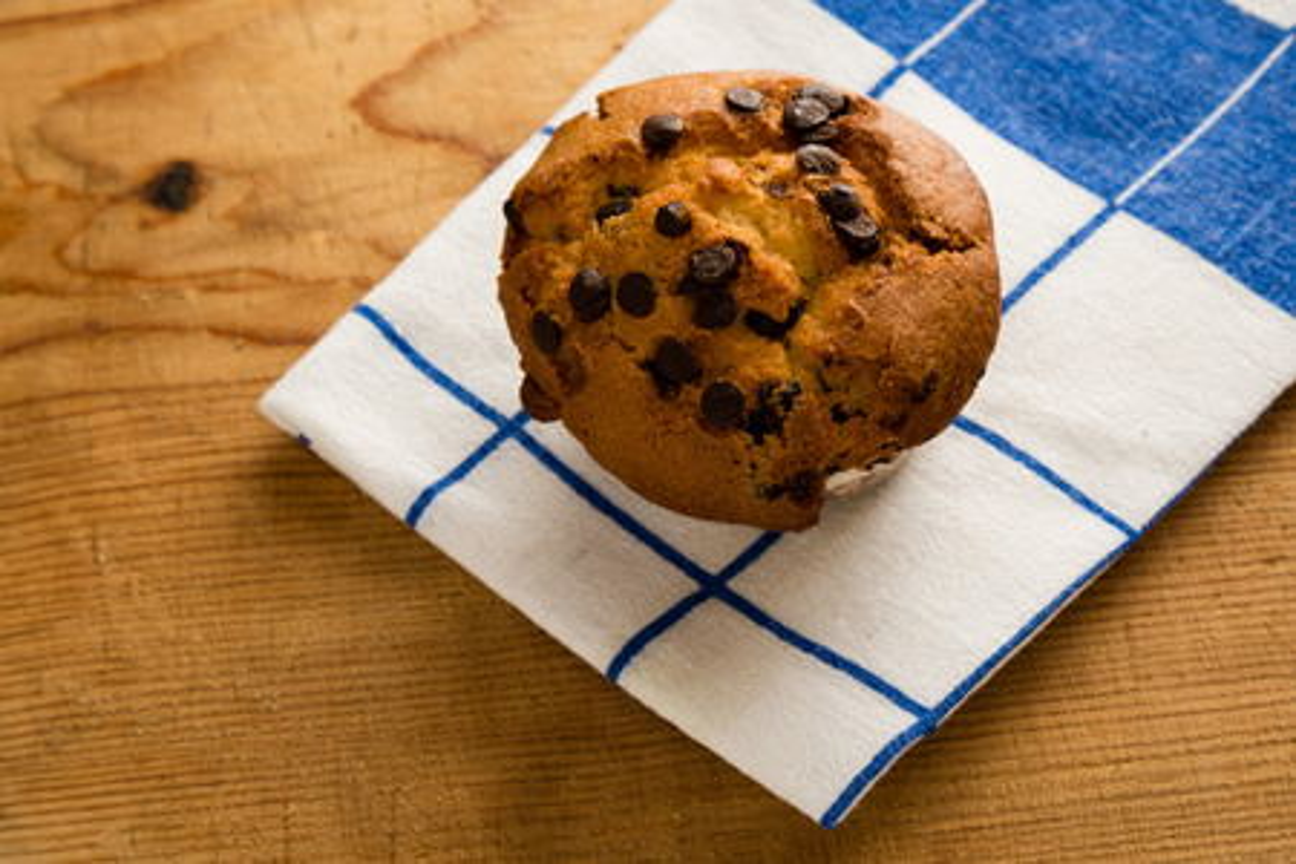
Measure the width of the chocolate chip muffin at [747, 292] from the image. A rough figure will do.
83 mm
